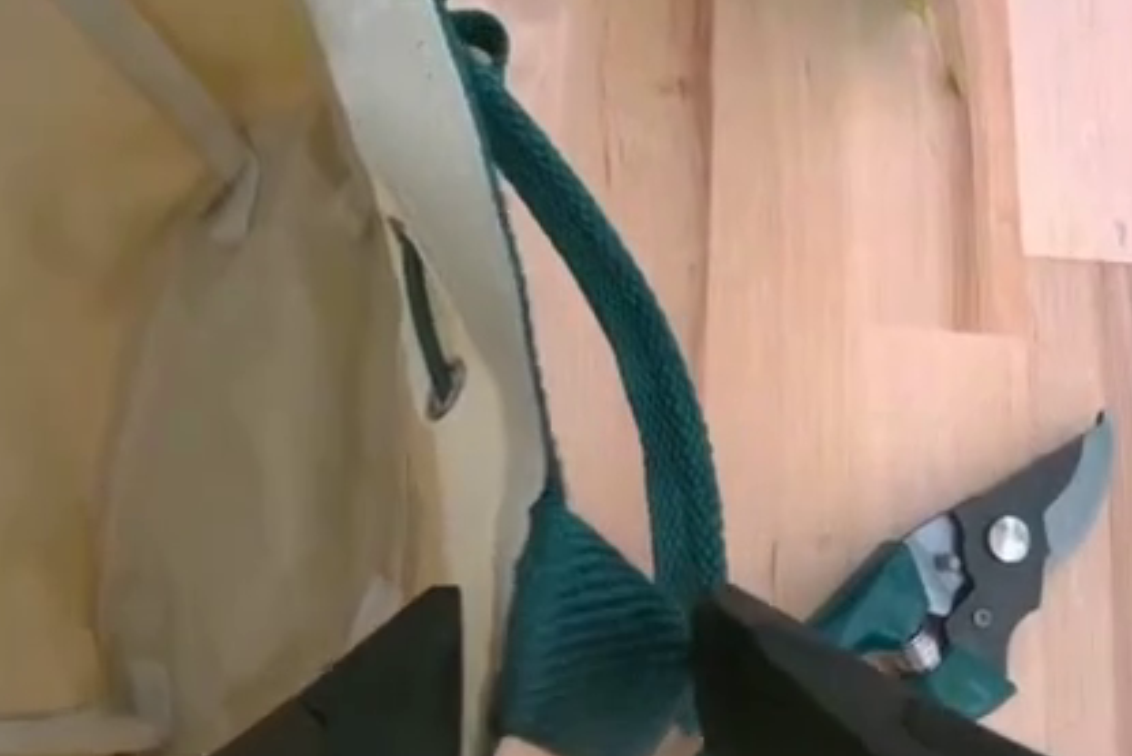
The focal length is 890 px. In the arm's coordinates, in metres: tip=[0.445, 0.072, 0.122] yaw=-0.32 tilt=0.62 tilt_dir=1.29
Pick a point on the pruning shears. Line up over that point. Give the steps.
Pruning shears: pixel (966, 599)
Going straight down, the gripper lands at: (586, 620)
Gap right in the image ≈ 0.105 m
Gap up in the image ≈ 0.016 m
Image right, in the arm's axes = (cos(yaw), sin(yaw)) = (cos(-0.32), sin(-0.32)) = (0.949, -0.315)
Image up, in the arm's axes = (-sin(yaw), cos(yaw)) = (0.315, 0.949)
Move = gap right * image right + gap up * image up = 0.105 * (0.949, -0.315) + 0.016 * (0.315, 0.949) = (0.105, -0.018) m
Target = tip + move = (0.445, 0.072) + (0.105, -0.018) = (0.550, 0.054) m
Length of the move = sqrt(0.105^2 + (-0.018)^2) = 0.107 m
Lined up before the move (within 0.02 m)? 0.107 >= 0.02, so no
